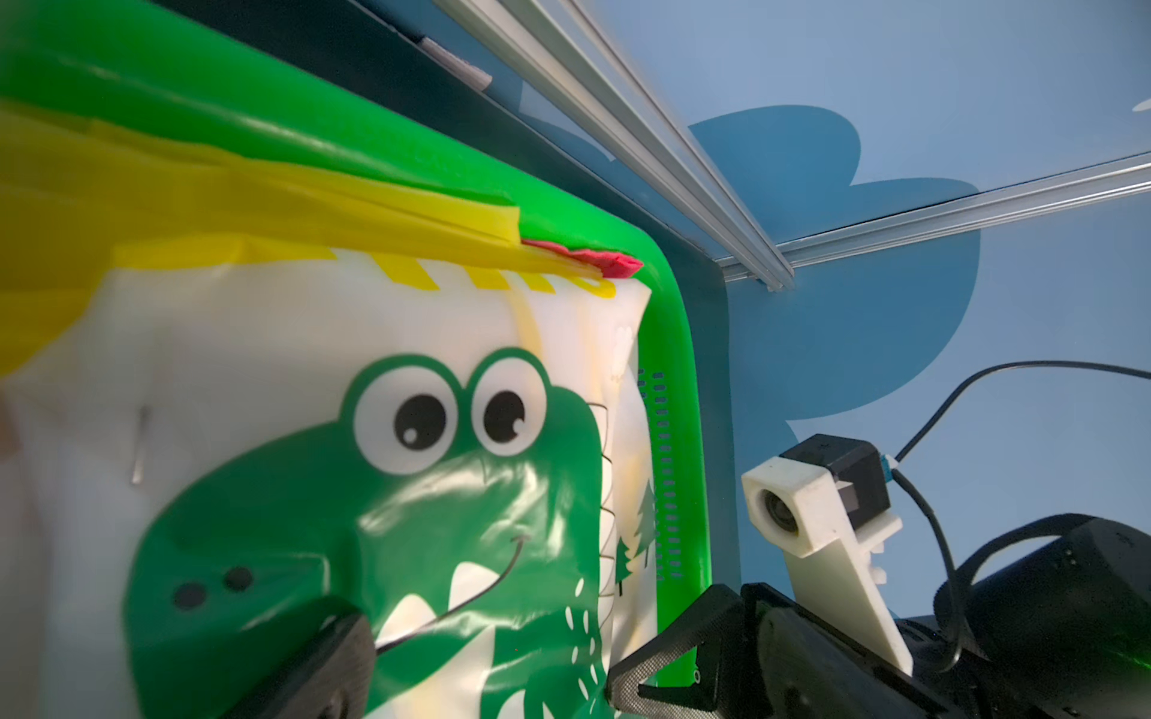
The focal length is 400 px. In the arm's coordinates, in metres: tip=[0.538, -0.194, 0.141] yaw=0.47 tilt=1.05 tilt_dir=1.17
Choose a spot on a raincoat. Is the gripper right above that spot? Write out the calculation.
Raincoat: at (436, 498)
Going straight down, the gripper lands at: (479, 570)
Gap right in the picture ≈ -0.016 m
Gap up in the picture ≈ 0.021 m
Picture right, in the arm's axes = (cos(yaw), sin(yaw)) = (cos(0.47), sin(0.47)) = (0.892, 0.453)
Picture up, in the arm's axes = (-sin(yaw), cos(yaw)) = (-0.453, 0.892)
Move = gap right · picture right + gap up · picture up = -0.016 · (0.892, 0.453) + 0.021 · (-0.453, 0.892) = (-0.024, 0.011) m
Target = tip + move = (0.538, -0.194) + (-0.024, 0.011) = (0.514, -0.183) m
Distance to move = √((-0.024)² + 0.011²) = 0.026 m
Lined up (within 0.02 m)? 0.026 ≥ 0.02, so no
